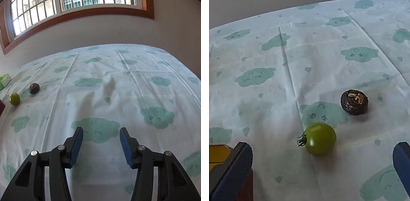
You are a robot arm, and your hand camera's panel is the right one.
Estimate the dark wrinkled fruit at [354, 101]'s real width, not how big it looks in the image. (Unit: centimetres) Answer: 3.6
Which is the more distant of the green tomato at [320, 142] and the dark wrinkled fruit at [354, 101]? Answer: dark wrinkled fruit
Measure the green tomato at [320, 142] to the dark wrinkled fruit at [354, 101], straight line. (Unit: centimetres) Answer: 7.3
